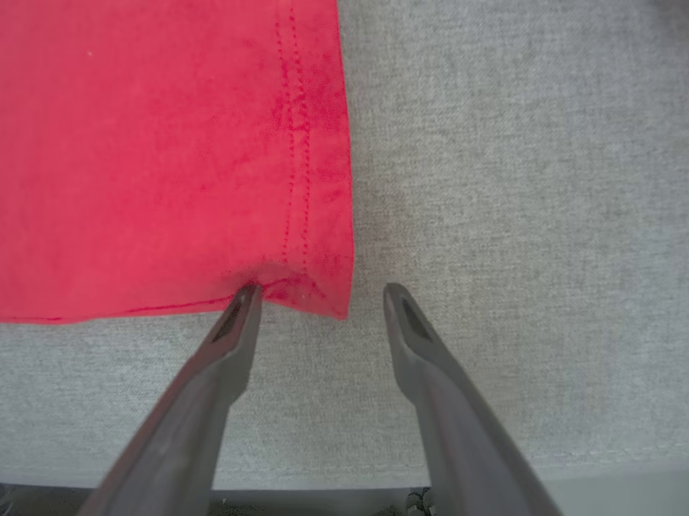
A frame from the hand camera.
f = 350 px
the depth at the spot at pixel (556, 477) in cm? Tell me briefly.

Looks like 11.7 cm.

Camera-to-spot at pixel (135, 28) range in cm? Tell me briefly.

That's 10.3 cm.

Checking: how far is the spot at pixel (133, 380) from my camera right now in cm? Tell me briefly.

I'd estimate 11.6 cm.

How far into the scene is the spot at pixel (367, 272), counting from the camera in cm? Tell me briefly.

Close to 10.8 cm.

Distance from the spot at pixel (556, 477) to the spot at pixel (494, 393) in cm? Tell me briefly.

I get 3.9 cm.

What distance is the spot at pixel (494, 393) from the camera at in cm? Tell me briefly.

Somewhere near 11.2 cm.

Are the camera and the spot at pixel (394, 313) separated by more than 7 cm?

yes

